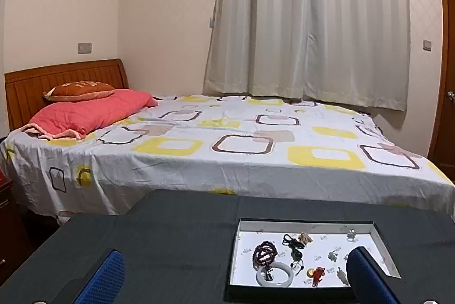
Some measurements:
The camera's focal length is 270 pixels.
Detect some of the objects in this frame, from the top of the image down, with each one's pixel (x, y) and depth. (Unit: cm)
1. orange pillow: [83, 90], 131.6 cm
2. pink blanket: [76, 120], 116.8 cm
3. black and white tray: [322, 278], 47.1 cm

